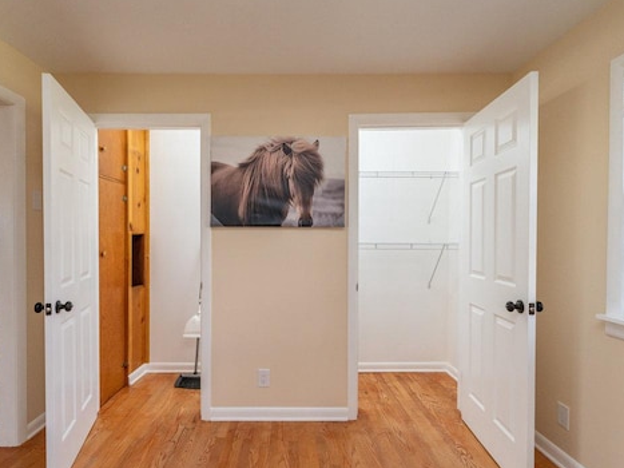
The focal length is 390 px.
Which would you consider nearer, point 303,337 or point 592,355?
point 592,355

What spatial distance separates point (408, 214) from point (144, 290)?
2.64 m

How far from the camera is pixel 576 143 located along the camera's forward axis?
7.16 ft

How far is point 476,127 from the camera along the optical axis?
8.32 ft

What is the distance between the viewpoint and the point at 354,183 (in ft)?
9.04

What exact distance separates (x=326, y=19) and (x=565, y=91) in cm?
139

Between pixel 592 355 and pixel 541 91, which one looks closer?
pixel 592 355

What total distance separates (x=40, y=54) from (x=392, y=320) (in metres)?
3.47

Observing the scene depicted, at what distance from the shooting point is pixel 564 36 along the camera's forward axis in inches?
90.9

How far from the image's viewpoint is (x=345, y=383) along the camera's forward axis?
8.95 ft

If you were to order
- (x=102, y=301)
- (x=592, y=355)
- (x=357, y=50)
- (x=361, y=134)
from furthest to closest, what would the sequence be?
(x=361, y=134), (x=102, y=301), (x=357, y=50), (x=592, y=355)

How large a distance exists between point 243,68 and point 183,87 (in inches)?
17.7

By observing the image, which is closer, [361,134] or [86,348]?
[86,348]

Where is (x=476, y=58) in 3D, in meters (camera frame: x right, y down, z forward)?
(1.04, -1.12, 2.59)

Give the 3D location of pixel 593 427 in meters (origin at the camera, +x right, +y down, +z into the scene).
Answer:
(1.40, 0.97, 2.00)

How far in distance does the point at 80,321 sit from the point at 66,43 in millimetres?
1649

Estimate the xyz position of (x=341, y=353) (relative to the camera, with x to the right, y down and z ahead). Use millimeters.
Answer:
(199, 843, 2733)

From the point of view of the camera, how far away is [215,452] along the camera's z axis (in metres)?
2.25

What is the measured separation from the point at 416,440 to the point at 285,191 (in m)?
1.82

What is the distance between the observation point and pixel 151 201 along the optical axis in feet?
12.3

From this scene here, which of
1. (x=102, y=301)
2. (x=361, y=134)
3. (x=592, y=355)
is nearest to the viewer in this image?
(x=592, y=355)

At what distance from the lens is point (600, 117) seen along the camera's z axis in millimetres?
2035

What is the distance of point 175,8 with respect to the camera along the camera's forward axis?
6.37 feet
